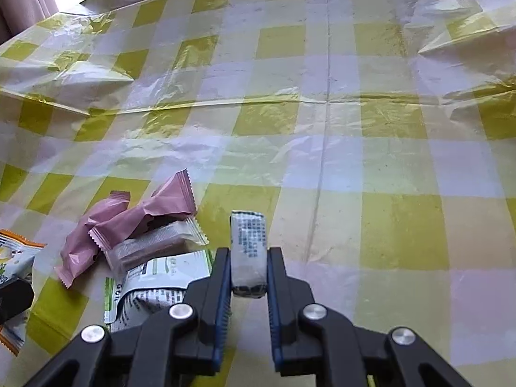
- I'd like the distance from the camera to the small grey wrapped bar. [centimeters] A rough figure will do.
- 11 cm.
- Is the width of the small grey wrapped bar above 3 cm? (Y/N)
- N.
